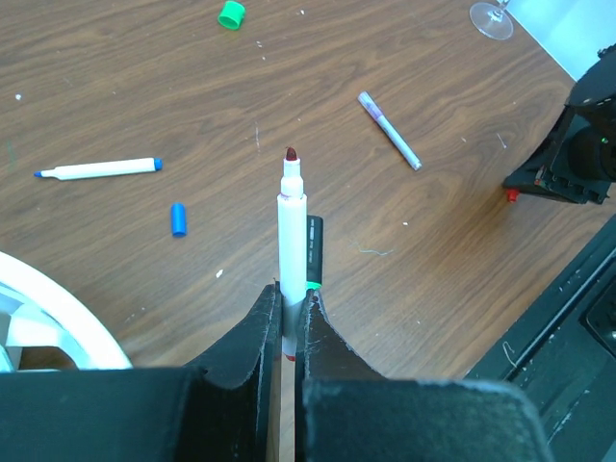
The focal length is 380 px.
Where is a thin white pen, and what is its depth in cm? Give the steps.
Pixel: (364, 98)
Endpoints: (360, 93), (419, 168)
Apparent size = sqrt((419 - 360)^2 + (168 - 93)^2) = 95 px
True size: about 12.1 cm
Distance = focal length * true size / apparent size = 380 * 12.1 / 95 = 48.4 cm
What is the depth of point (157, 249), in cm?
35.4
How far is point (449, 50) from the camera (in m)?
0.558
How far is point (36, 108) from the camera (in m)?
0.375
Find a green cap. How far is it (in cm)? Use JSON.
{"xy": [234, 21], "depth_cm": 46.5}
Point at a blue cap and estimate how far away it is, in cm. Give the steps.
Pixel: (178, 212)
Endpoints: (177, 203), (180, 236)
Apparent size = sqrt((180 - 177)^2 + (236 - 203)^2) = 33 px
True size: about 3.3 cm
Distance = focal length * true size / apparent size = 380 * 3.3 / 33 = 38.0 cm
